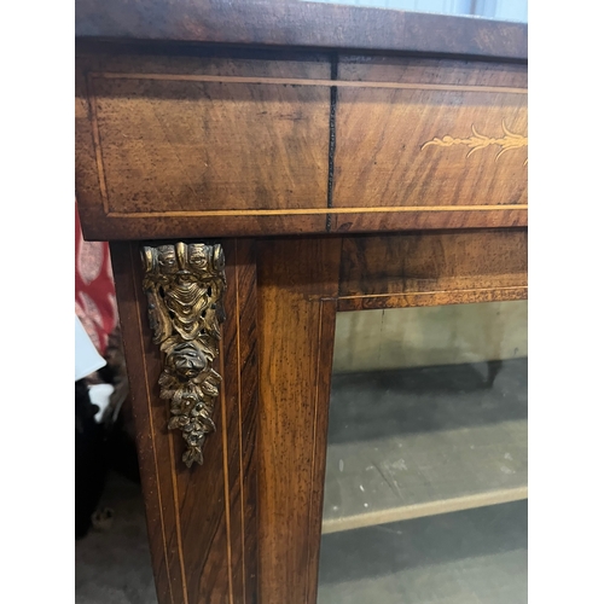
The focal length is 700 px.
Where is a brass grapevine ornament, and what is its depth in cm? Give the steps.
Position in the image: (186, 332)
Opposite edges: (181, 243), (198, 463)
Size in pixels = sqrt((198 - 181)^2 + (463 - 243)^2) = 221 px
Real size: about 14.5 cm
Distance from the camera = focal length * real size / size in pixels = 700 * 14.5 / 221 = 45.9 cm
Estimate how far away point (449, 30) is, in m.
0.43
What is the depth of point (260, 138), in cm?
43.2
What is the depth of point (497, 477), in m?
0.67
